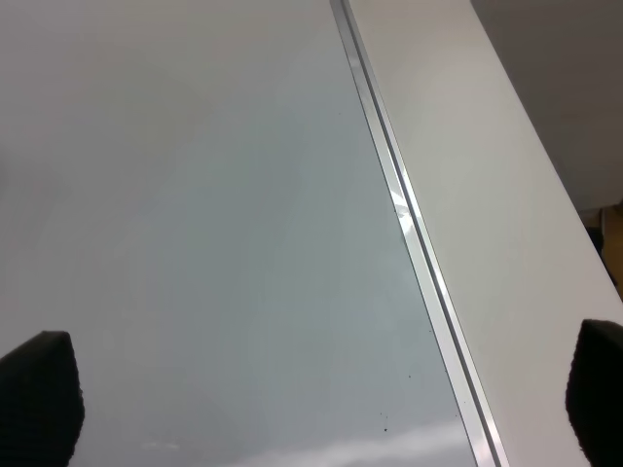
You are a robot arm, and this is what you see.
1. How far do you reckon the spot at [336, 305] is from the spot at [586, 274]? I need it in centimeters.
17.8 centimetres.
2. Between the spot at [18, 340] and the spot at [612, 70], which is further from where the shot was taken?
The spot at [612, 70].
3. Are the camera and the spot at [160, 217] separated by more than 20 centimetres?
Yep.
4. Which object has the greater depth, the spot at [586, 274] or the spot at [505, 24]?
The spot at [505, 24].
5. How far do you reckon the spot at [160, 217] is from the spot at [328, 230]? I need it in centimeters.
12.5 centimetres.
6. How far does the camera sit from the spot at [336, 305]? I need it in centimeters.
39.7 centimetres.
